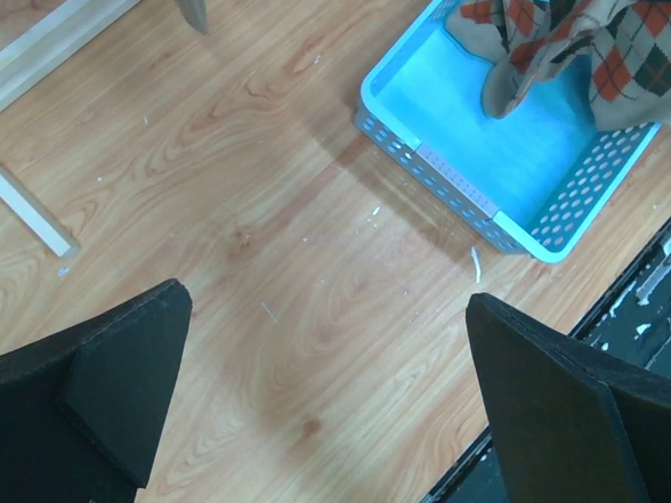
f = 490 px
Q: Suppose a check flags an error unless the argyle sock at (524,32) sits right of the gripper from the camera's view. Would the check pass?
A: yes
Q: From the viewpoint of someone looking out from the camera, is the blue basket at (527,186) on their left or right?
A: right
